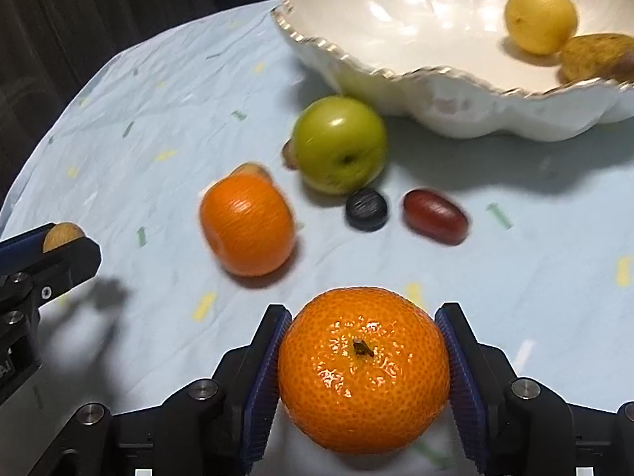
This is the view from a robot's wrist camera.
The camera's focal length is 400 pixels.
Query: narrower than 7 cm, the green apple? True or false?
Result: true
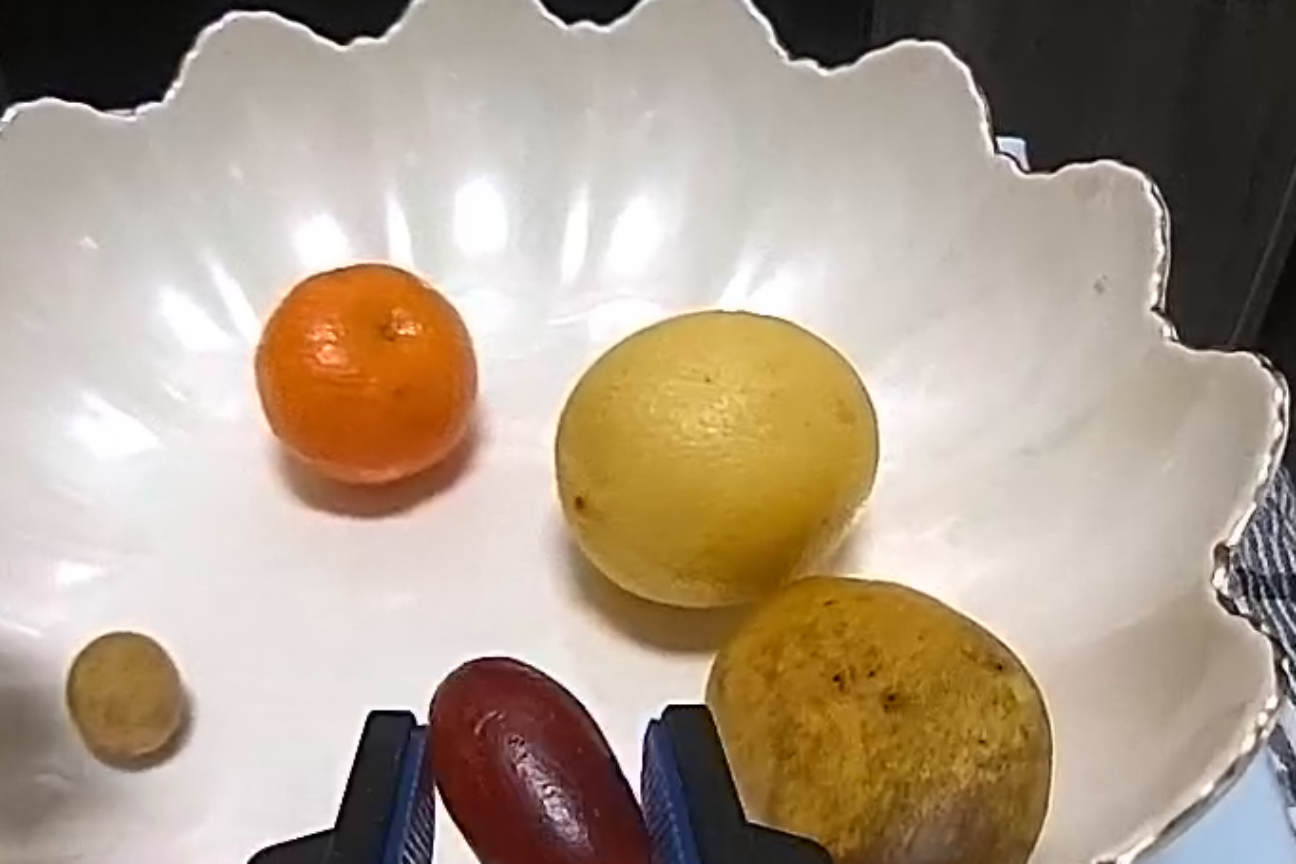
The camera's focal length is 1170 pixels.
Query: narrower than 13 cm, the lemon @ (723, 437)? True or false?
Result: true
